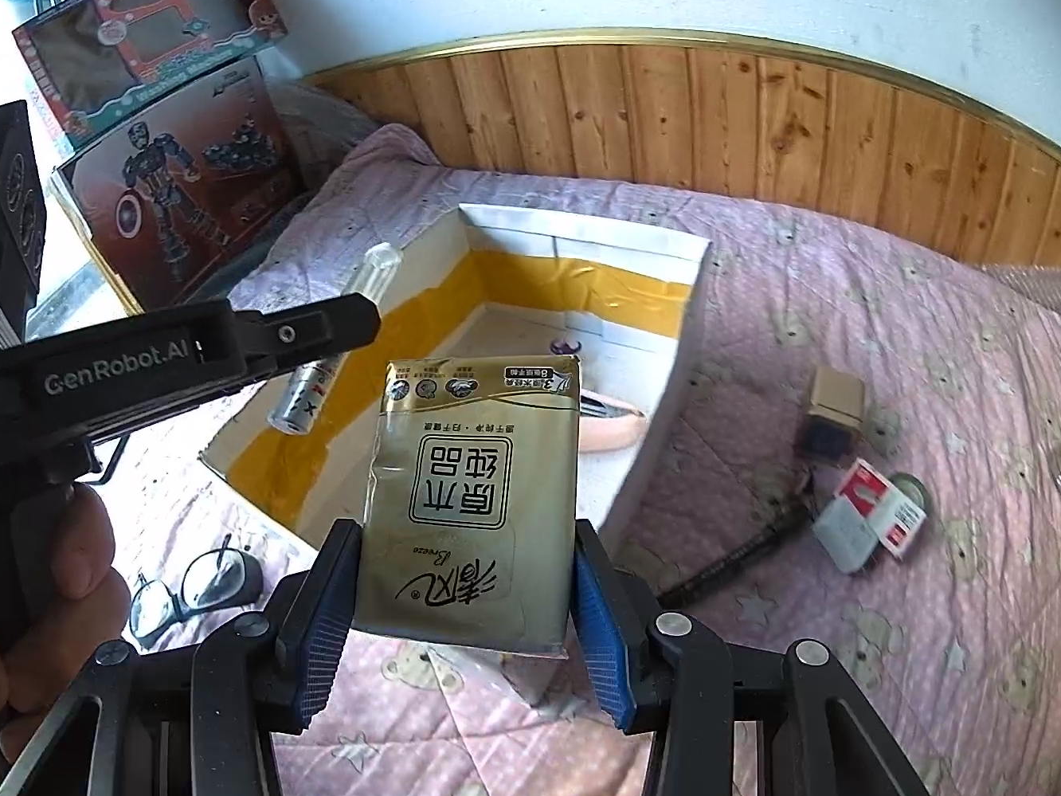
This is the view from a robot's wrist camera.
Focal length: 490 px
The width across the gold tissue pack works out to 5cm.
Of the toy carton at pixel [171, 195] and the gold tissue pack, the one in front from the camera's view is the gold tissue pack.
